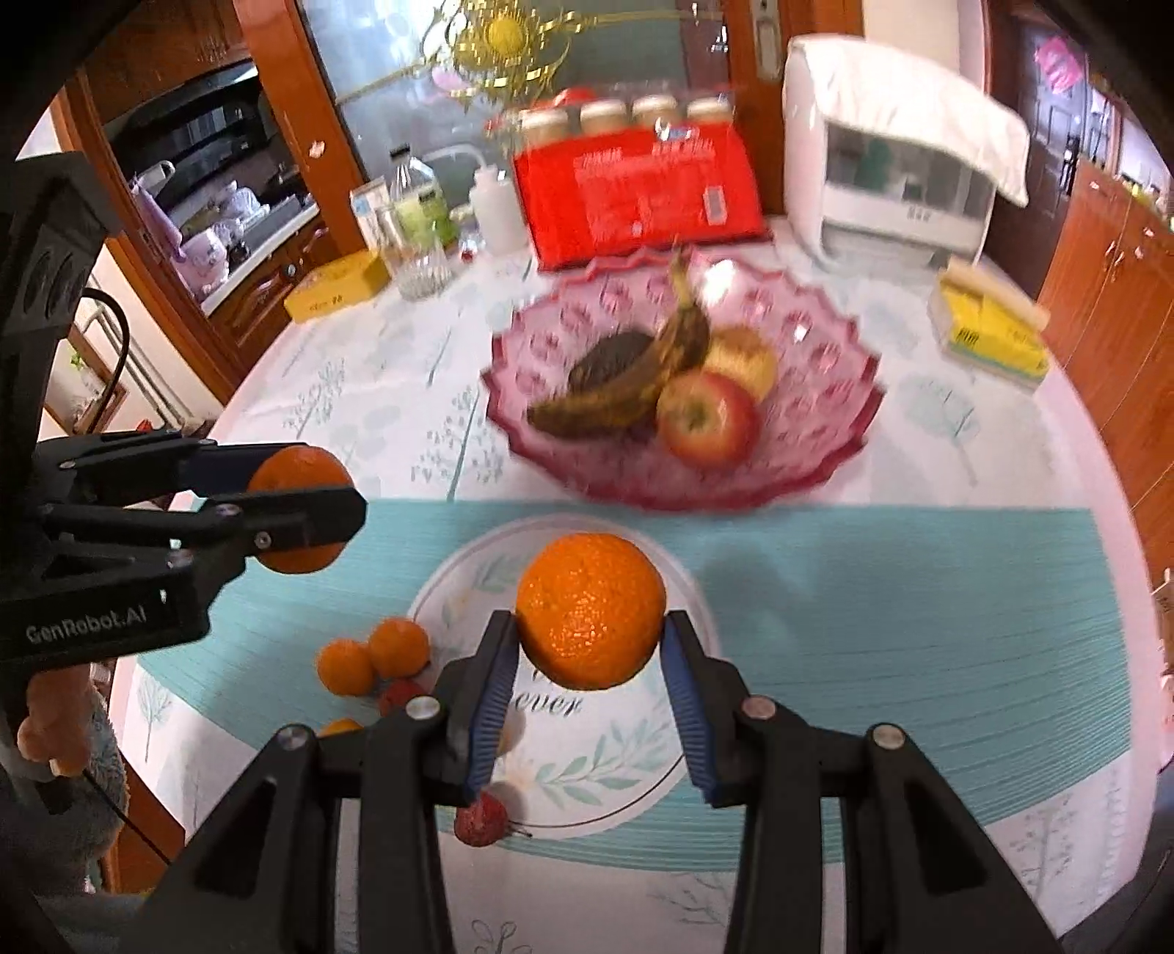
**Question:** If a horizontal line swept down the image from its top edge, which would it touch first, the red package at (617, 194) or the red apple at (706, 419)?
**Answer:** the red package

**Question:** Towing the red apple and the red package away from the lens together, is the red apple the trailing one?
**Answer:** yes

